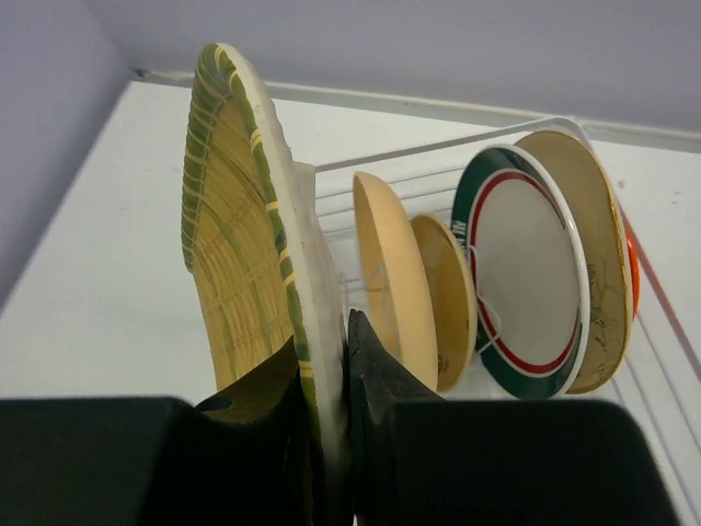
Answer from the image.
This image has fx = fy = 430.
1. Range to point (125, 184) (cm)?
Close to 55 cm.
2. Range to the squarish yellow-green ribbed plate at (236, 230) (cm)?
Close to 20 cm.
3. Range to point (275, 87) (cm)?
Close to 60 cm.
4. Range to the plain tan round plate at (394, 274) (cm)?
Close to 25 cm.
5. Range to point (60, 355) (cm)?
Close to 46 cm.
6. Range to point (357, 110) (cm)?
Close to 57 cm.
